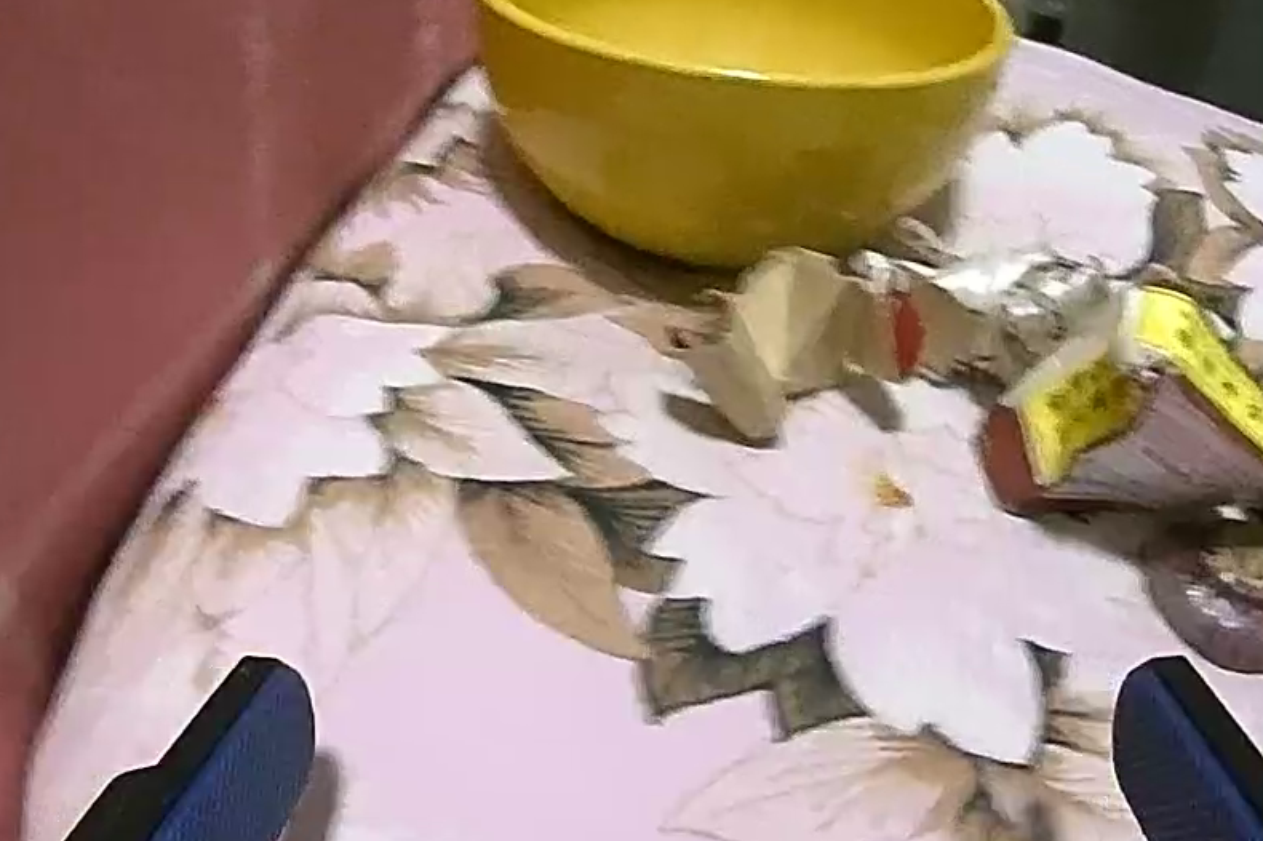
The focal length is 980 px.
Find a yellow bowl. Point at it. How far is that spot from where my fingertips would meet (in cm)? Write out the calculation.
Where the fingertips would meet: pixel (701, 646), depth ≈ 13.1 cm
Yellow bowl: pixel (729, 88), depth ≈ 18.6 cm
Forward = object depth − fingertip depth = 18.6 − 13.1 = 5.5 cm
Right of the fingertips ≈ 0.5 cm
Down from the fingertips ≈ -9.4 cm
Straight-line distance = √(forward² + right² + down²) = √(5.5² + 0.5² + (-9.4)²) = 10.9 cm
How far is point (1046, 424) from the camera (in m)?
0.189
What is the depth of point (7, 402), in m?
0.128
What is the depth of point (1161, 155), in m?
0.272
